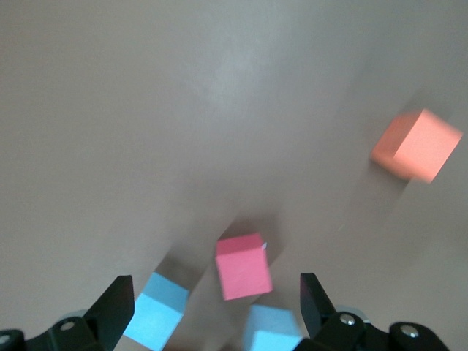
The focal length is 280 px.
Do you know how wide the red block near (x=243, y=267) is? about 62 mm
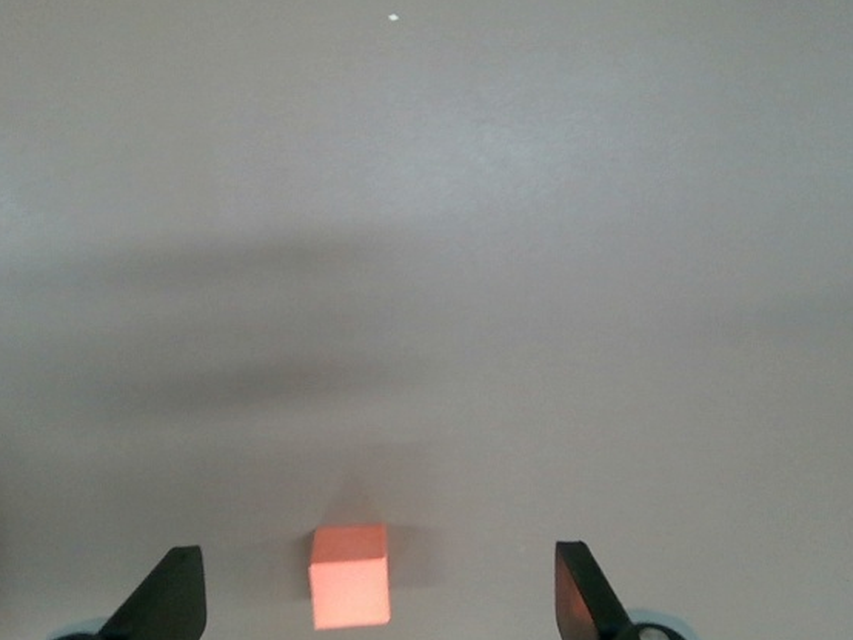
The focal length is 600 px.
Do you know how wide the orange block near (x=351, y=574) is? about 65 mm
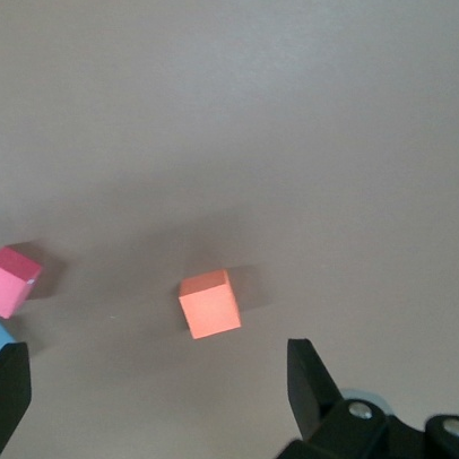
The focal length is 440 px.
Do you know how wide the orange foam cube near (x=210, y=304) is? about 69 mm
